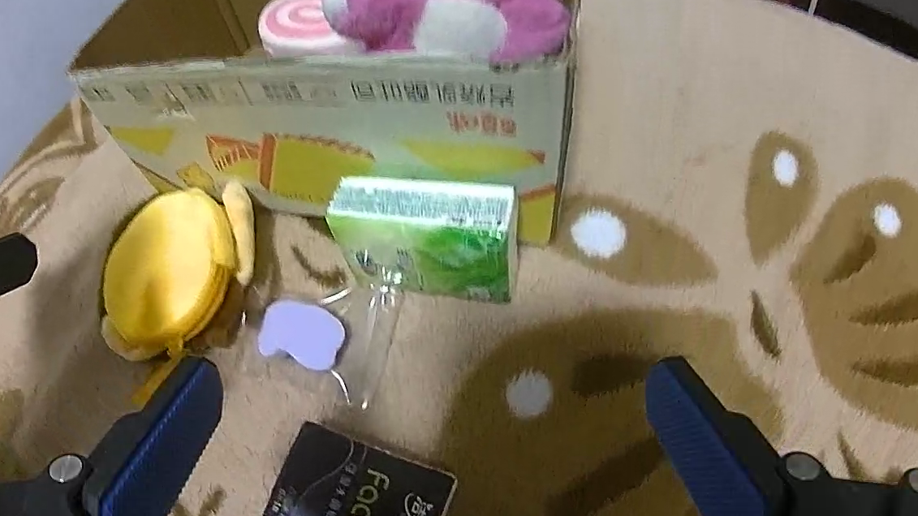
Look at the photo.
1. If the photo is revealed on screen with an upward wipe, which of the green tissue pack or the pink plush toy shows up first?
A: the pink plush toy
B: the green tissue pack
B: the green tissue pack
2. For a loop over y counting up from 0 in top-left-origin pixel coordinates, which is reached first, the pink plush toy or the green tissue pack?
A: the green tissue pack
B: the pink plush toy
B: the pink plush toy
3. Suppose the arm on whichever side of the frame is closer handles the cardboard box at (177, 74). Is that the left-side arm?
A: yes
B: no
A: yes
